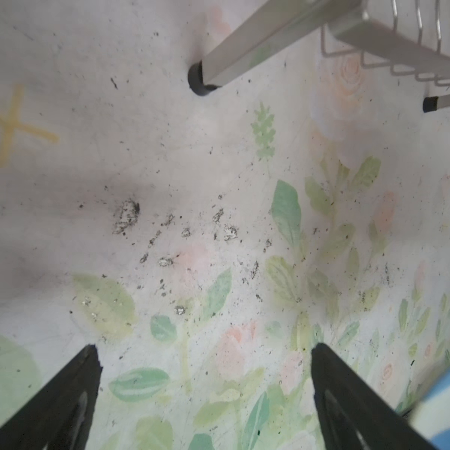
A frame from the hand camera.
In a list sorted by increasing x-coordinate, would an object exactly at the image centre come before or after the faint yellow cross near column 7, row 120?

after

If the rack leg near column 284, row 19 drifted to the right in the image, would it gain clearance from the faint yellow cross near column 7, row 120?

yes

